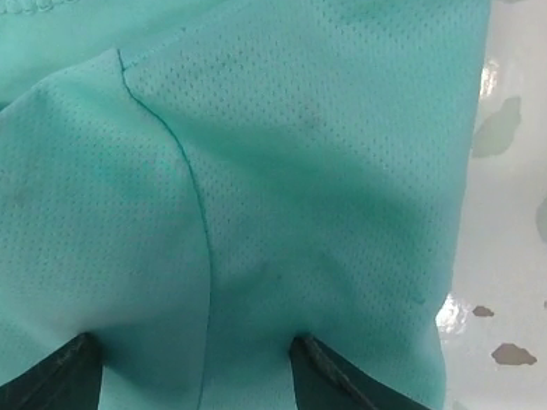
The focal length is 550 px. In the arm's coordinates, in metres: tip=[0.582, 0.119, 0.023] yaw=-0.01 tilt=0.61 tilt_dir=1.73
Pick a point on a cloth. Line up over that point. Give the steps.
Cloth: pixel (189, 150)
Spot straight below the gripper: (193, 344)
Error right in the image ≈ 0.000 m
Error up in the image ≈ 0.052 m
Image right, in the arm's axes = (cos(yaw), sin(yaw)) = (cos(-0.01), sin(-0.01)) = (1.000, -0.010)
Image up, in the arm's axes = (-sin(yaw), cos(yaw)) = (0.010, 1.000)
Move = error right · image right + error up · image up = 0.000 · (1.000, -0.010) + 0.052 · (0.010, 1.000) = (0.001, 0.052) m
New position = tip + move = (0.582, 0.119) + (0.001, 0.052) = (0.583, 0.171) m
Distance to move = √(0.001² + 0.052²) = 0.052 m
Lined up already (within 0.02 m)? 0.052 ≥ 0.02, so no
